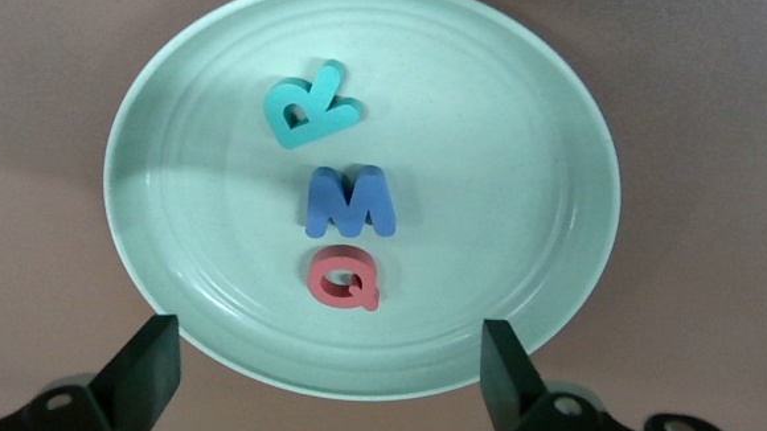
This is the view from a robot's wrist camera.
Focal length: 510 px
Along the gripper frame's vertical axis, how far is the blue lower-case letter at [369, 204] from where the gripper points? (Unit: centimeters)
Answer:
up 3.6 centimeters
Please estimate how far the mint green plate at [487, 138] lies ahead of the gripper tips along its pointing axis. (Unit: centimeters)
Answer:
4.7 centimeters
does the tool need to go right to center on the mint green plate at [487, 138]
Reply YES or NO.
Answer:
YES
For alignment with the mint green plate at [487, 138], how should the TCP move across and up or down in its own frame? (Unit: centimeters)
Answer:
right 6.0 centimeters and up 6.4 centimeters
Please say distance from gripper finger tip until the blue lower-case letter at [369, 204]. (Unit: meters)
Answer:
0.065 meters
